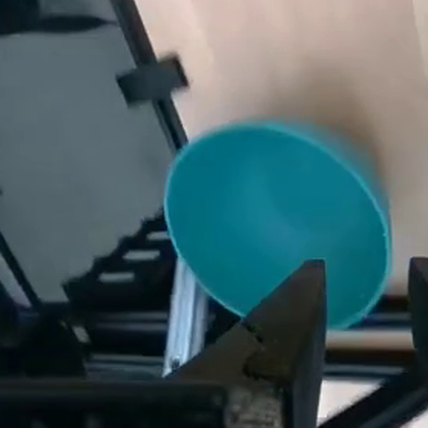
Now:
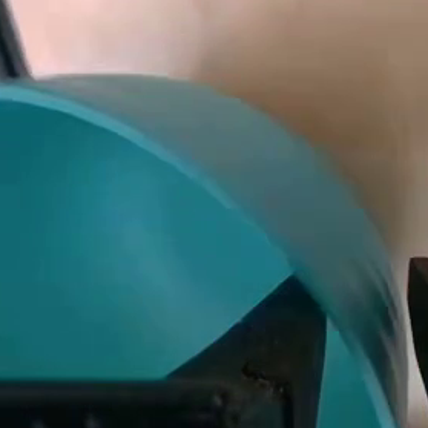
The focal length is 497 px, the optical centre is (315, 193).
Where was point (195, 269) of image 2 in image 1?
[292, 221]
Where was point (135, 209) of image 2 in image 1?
[258, 197]
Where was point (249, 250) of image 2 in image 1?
[317, 203]
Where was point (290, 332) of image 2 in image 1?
on the gripper
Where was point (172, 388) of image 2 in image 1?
on the gripper
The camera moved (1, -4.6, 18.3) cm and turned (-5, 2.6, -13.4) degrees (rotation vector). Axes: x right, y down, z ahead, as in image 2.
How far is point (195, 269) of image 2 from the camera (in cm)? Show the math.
Same point in image 1: (292, 221)
Lens distortion: small
With the camera's turn undone = (292, 221) rotated by (5, -2.6, 13.4) degrees = (269, 169)
Parallax in y = 169 - 269 = -100 px
Pixels from centre = 169 - 193 = -24 px
Depth = (focal length × move down - pixels from centre × move ahead) / parallax = (497 × (-4.6) - (-24) × 18.3) / (-100) = (-2286.2 - (-439.2)) / (-100) = -1847 / (-100) = 18.5 cm
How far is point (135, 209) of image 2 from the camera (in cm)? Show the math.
Same point in image 1: (258, 197)
Lens distortion: small
With the camera's turn undone = (258, 197) rotated by (5, -2.6, 13.4) degrees = (241, 138)
Parallax in x = 241 - 135 = 106 px
Pixels from centre = 241 - 315 = -74 px
Depth = (focal length × move right - pixels from centre × move ahead) / parallax = (497 × 1 - (-74) × 18.3) / 106 = (497 - (-1354.2)) / 106 = 1851.2 / 106 = 17.5 cm
